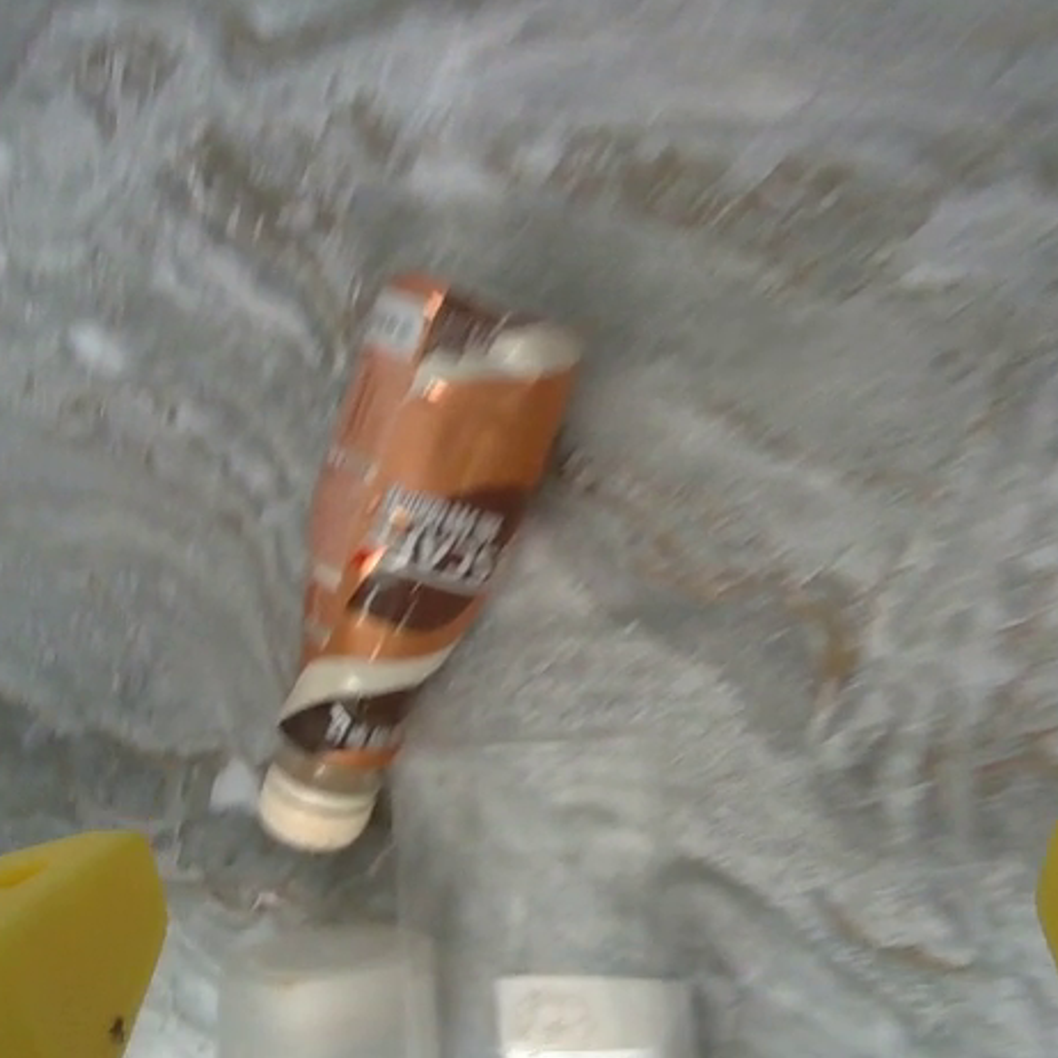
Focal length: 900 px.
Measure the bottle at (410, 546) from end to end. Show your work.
Actual span ≈ 16.0 cm
Opposite edges: (319, 849), (483, 308)
Span in the image = √((483 - 319)² + (849 - 308)²) = 565 px
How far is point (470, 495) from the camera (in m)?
0.234
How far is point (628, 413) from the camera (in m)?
0.278
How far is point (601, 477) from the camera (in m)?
0.277
